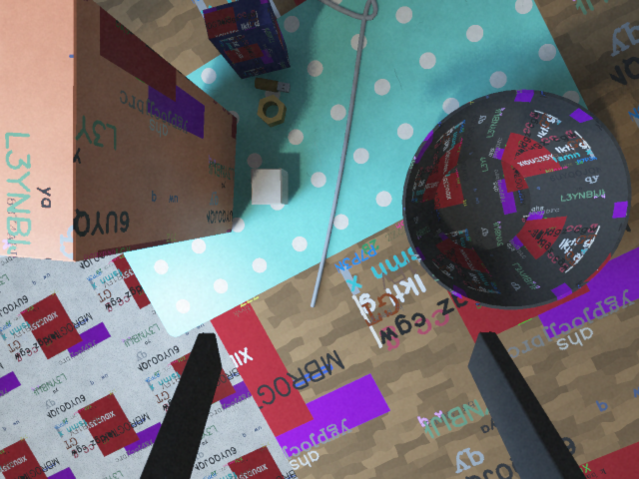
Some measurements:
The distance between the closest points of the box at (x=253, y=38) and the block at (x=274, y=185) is 0.098 metres.
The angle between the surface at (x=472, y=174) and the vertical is 90 degrees.
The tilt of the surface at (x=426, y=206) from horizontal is 58 degrees.
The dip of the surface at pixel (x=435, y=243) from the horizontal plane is 58 degrees.
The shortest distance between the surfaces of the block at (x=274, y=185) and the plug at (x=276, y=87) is 0.079 metres.
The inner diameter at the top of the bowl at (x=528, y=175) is 0.171 metres.
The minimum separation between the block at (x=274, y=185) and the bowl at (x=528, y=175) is 0.115 metres.
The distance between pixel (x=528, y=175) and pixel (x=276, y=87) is 0.262 metres.
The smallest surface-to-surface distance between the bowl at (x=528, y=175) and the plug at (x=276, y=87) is 0.150 metres.
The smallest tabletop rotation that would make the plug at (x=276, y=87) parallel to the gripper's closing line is 11 degrees.
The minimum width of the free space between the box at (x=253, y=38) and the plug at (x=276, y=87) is 0.005 metres.
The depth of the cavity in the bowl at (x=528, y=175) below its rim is 0.065 metres.
